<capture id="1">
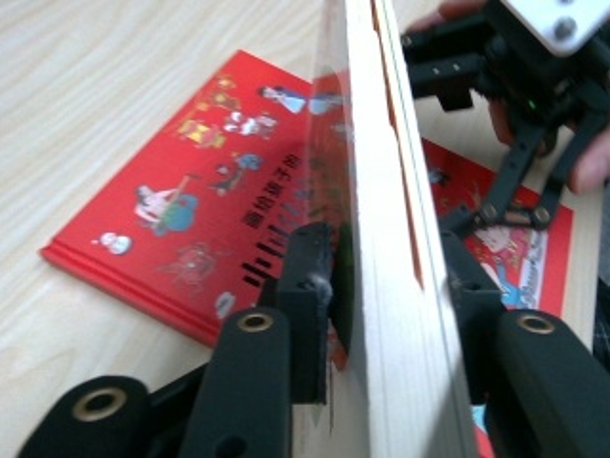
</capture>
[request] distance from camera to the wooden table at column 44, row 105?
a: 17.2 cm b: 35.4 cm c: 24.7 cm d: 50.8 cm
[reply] c: 24.7 cm
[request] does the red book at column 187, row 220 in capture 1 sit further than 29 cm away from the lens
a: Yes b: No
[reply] b: No
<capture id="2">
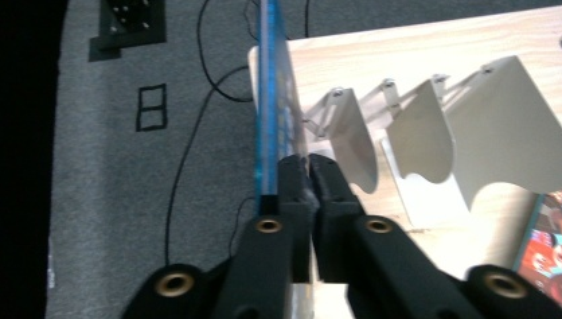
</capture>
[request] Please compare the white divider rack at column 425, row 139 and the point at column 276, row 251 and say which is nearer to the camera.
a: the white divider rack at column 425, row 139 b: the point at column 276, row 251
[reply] b: the point at column 276, row 251
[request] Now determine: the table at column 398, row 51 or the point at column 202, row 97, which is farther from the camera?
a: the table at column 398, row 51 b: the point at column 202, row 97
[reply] b: the point at column 202, row 97
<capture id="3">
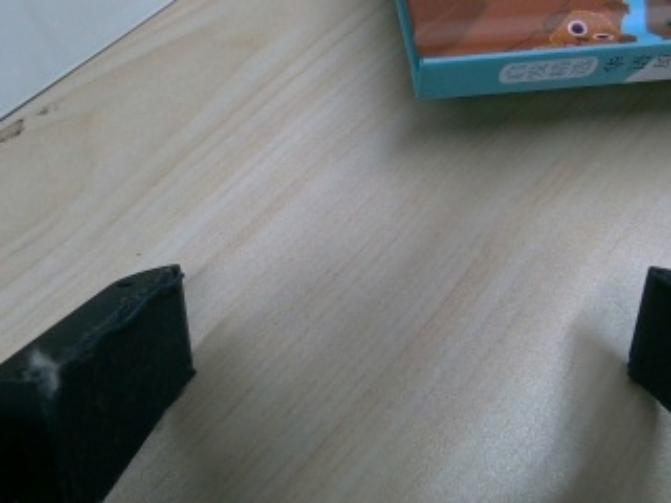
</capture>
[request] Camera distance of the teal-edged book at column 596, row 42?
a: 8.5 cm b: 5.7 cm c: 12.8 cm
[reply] a: 8.5 cm
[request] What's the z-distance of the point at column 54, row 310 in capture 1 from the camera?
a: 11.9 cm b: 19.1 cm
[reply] b: 19.1 cm
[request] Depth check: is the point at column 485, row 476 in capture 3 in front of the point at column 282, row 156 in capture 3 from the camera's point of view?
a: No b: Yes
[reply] b: Yes
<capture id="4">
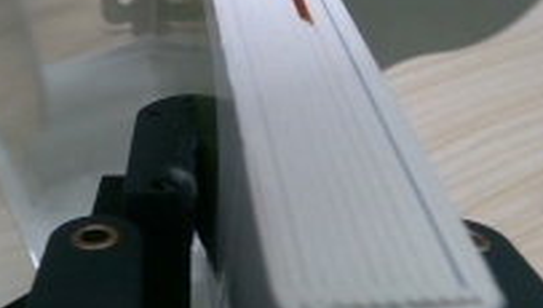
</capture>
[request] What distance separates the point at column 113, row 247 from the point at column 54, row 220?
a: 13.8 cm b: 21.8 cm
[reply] a: 13.8 cm
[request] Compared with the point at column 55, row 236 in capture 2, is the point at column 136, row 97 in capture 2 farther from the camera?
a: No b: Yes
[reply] b: Yes
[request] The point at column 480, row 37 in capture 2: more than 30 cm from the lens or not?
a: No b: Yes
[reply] b: Yes
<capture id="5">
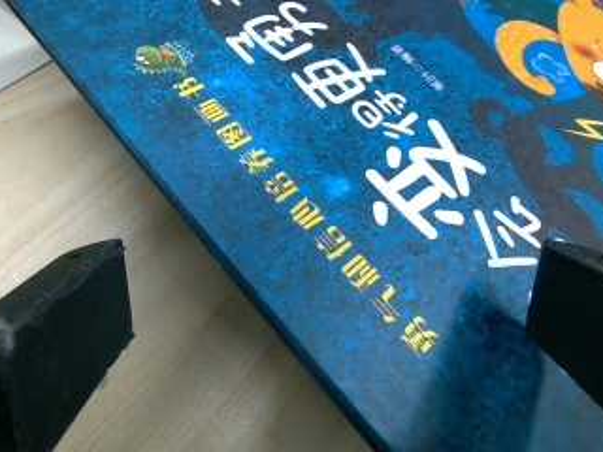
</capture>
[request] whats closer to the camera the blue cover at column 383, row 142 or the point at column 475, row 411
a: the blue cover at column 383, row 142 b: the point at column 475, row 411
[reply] b: the point at column 475, row 411
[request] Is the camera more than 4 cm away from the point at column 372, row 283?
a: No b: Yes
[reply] b: Yes
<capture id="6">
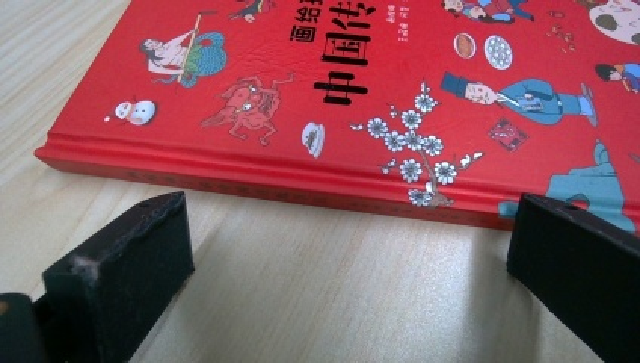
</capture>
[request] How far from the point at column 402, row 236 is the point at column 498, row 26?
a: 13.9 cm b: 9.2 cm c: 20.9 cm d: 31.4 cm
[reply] b: 9.2 cm
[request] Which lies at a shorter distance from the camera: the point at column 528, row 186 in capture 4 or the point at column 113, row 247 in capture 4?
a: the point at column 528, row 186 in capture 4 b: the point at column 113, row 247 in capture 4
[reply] b: the point at column 113, row 247 in capture 4
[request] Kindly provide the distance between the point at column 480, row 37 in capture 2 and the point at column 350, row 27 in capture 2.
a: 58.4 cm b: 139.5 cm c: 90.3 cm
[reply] c: 90.3 cm
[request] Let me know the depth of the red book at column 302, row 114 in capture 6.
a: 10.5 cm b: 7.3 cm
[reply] a: 10.5 cm
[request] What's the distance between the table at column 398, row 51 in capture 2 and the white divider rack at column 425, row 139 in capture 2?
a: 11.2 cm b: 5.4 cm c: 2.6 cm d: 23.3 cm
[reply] d: 23.3 cm
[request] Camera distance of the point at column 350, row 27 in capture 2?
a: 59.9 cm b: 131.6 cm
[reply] b: 131.6 cm
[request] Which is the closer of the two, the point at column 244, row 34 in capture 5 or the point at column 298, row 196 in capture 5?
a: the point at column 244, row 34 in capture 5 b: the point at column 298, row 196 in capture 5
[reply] b: the point at column 298, row 196 in capture 5
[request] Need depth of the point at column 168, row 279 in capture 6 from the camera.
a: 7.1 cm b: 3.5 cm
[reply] a: 7.1 cm
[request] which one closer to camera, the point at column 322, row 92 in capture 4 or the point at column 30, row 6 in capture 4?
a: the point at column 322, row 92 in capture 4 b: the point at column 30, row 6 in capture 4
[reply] a: the point at column 322, row 92 in capture 4
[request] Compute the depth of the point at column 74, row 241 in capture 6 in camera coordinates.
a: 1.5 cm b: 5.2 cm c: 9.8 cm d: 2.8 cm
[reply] c: 9.8 cm
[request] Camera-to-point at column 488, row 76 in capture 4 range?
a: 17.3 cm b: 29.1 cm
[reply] b: 29.1 cm
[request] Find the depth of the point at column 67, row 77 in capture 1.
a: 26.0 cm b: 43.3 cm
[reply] a: 26.0 cm
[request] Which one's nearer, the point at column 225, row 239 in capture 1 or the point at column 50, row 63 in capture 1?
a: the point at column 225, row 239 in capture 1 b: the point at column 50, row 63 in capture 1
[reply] a: the point at column 225, row 239 in capture 1
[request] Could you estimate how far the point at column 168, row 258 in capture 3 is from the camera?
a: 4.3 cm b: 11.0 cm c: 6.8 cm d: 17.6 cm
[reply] b: 11.0 cm
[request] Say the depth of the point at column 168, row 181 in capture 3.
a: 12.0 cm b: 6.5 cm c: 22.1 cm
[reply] a: 12.0 cm
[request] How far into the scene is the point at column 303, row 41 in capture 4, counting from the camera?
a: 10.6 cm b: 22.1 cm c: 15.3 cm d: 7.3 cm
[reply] d: 7.3 cm
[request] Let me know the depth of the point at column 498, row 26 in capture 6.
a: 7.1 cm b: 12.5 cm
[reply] b: 12.5 cm
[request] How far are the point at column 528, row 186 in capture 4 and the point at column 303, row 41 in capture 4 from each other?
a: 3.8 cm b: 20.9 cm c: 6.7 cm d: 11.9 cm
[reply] b: 20.9 cm
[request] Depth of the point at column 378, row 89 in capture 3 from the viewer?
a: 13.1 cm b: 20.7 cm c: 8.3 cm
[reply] a: 13.1 cm
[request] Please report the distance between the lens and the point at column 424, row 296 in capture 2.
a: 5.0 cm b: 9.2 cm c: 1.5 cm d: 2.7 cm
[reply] a: 5.0 cm
